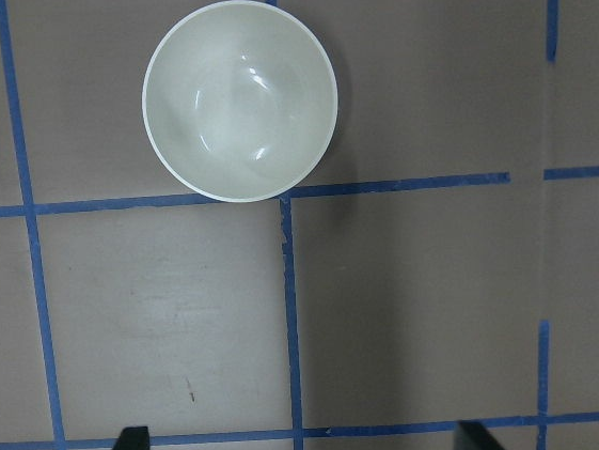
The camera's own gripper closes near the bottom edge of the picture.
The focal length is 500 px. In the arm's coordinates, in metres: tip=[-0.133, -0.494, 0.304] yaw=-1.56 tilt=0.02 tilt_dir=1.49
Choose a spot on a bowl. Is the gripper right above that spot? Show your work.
Bowl: pixel (238, 98)
Where the gripper would land: (281, 279)
Offset right in the image ≈ -0.036 m
Offset up in the image ≈ 0.166 m
Image right, in the arm's axes = (cos(yaw), sin(yaw)) = (cos(-1.56), sin(-1.56)) = (0.011, -1.000)
Image up, in the arm's axes = (-sin(yaw), cos(yaw)) = (1.000, 0.011)
Move = offset right * image right + offset up * image up = -0.036 * (0.011, -1.000) + 0.166 * (1.000, 0.011) = (0.166, 0.038) m
Goal = tip + move = (-0.133, -0.494) + (0.166, 0.038) = (0.033, -0.456) m
Distance to move = sqrt(0.166^2 + 0.038^2) = 0.170 m
Lined up (within 0.02 m)? 0.170 >= 0.02, so no
